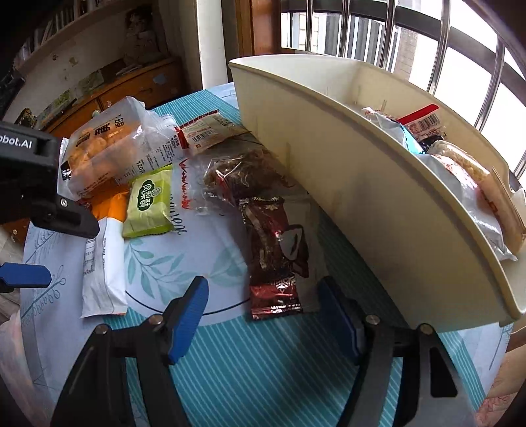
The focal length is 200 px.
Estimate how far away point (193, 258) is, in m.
0.137
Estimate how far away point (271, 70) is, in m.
0.197
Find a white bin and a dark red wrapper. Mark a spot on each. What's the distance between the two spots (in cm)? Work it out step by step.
White bin: pixel (304, 88), depth ≈ 9.6 cm
Dark red wrapper: pixel (278, 245), depth ≈ 12.3 cm
Offset in the image plane ≈ 9.4 cm
Depth offset = 12.3 - 9.6 = 2.7 cm
Distance = √(offset in the image plane² + depth offset²) = √(9.4² + 2.7²) = 9.8 cm
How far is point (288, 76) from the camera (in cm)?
21.2
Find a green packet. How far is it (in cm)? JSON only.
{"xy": [148, 206], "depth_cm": 14.4}
